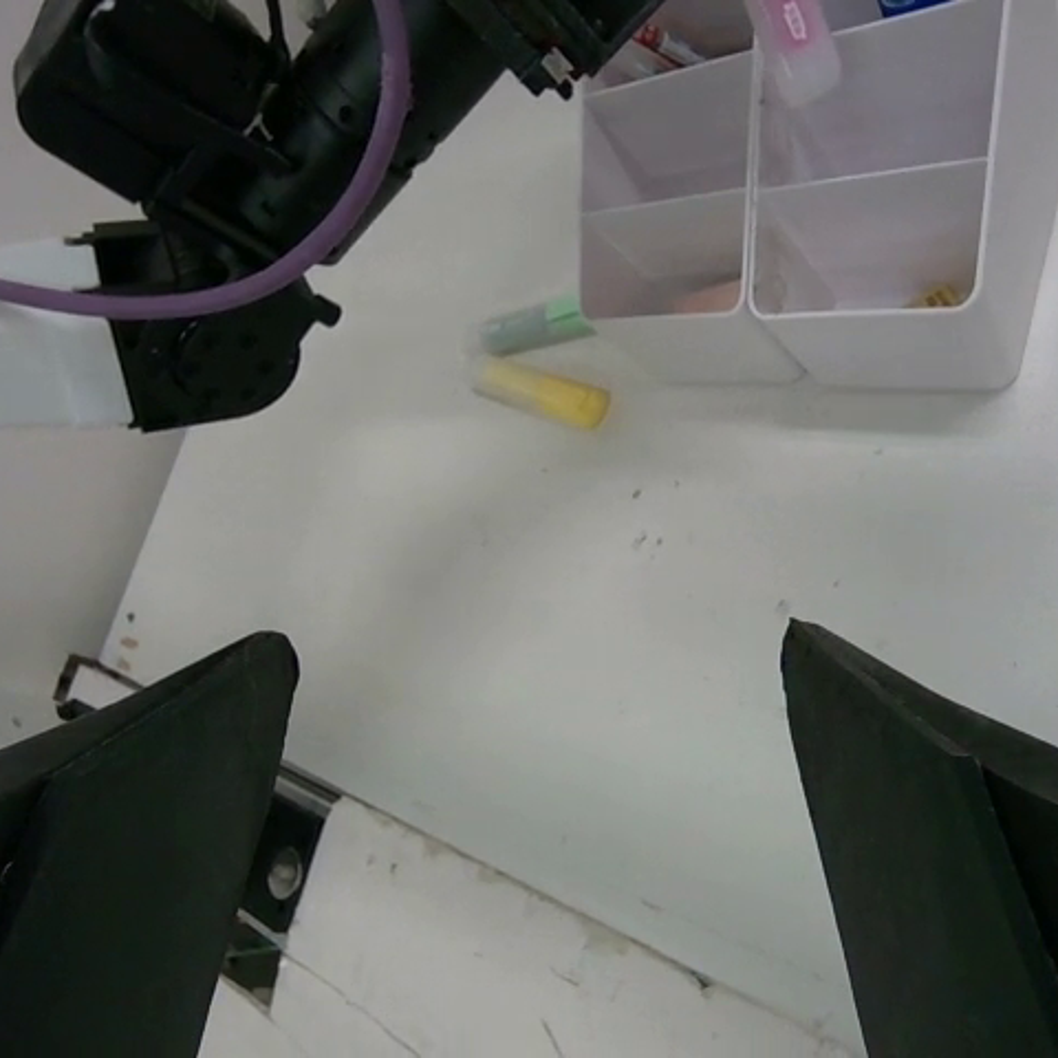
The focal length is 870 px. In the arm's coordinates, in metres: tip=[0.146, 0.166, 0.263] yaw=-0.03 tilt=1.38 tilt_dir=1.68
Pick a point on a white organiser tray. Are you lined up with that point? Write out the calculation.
White organiser tray: pixel (907, 186)
Where the gripper would land if lowered vertically: (947, 814)
Gap right in the image ≈ 0.053 m, ignoring height (the point only appears left of the landing spot because of the viewpoint)
Gap up in the image ≈ 0.214 m
Image right, in the arm's axes = (cos(yaw), sin(yaw)) = (cos(-0.03), sin(-0.03)) = (1.000, -0.030)
Image up, in the arm's axes = (-sin(yaw), cos(yaw)) = (0.030, 1.000)
Move = gap right * image right + gap up * image up = 0.053 * (1.000, -0.030) + 0.214 * (0.030, 1.000) = (0.059, 0.212) m
New position = tip + move = (0.146, 0.166) + (0.059, 0.212) = (0.205, 0.378) m
Length of the move = sqrt(0.059^2 + 0.212^2) = 0.220 m
Lined up (within 0.02 m)? 0.220 >= 0.02, so no
